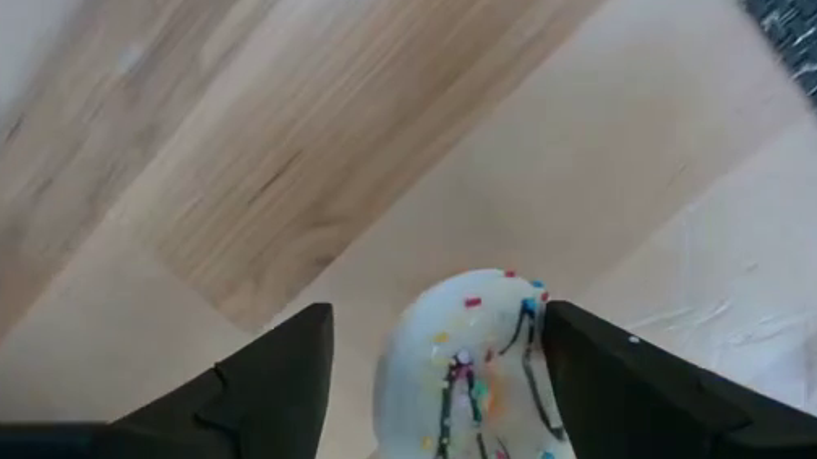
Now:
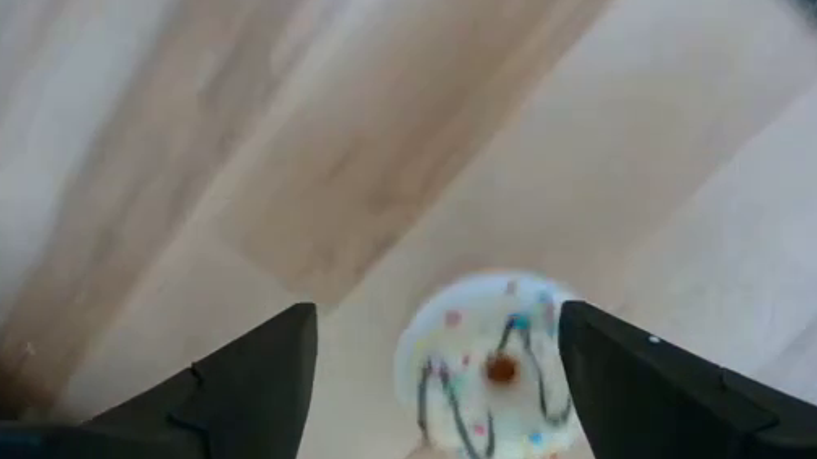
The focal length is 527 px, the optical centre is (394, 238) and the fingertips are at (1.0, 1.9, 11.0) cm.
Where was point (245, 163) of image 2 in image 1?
[171, 161]
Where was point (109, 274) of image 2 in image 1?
[14, 273]
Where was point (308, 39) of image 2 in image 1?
[247, 31]
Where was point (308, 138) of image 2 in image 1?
[245, 137]
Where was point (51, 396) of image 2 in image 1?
out of view
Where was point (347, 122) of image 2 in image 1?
[291, 120]
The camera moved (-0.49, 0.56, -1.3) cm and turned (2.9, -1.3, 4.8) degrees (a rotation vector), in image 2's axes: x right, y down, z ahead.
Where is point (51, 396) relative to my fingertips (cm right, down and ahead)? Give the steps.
In image 1: out of view, so can't triangulate
Depth ≈ 16.0 cm
Right of the camera ≈ -10.6 cm
Down from the camera ≈ 4.9 cm
From the fingertips = (right, down, depth) − fingertips = (-10.6, 4.9, 16.0) − (1.0, 1.9, 11.0) = (-11.6, 3.0, 5.0) cm
Between the fingers? no
